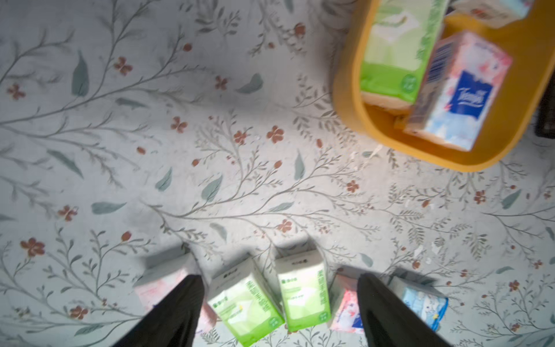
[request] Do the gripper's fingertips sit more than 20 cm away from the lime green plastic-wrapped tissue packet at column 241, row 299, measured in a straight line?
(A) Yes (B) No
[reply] B
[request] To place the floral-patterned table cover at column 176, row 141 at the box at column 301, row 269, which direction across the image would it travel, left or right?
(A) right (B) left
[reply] A
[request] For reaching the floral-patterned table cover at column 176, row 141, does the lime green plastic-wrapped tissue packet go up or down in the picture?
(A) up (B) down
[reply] A
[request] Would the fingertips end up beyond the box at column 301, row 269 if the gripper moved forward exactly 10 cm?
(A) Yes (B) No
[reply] A
